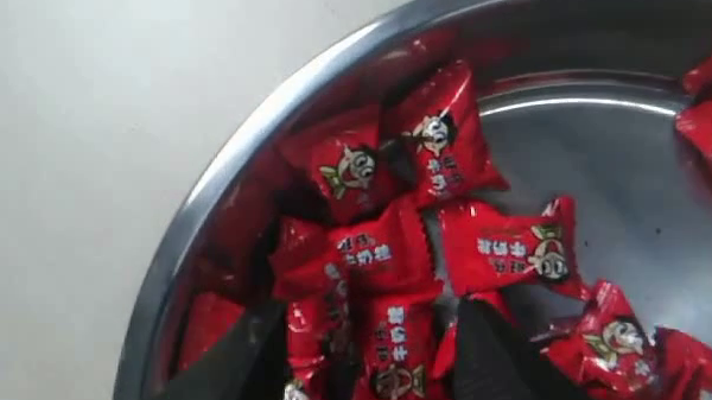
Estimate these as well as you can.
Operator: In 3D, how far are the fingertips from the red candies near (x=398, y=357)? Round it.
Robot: 4 centimetres
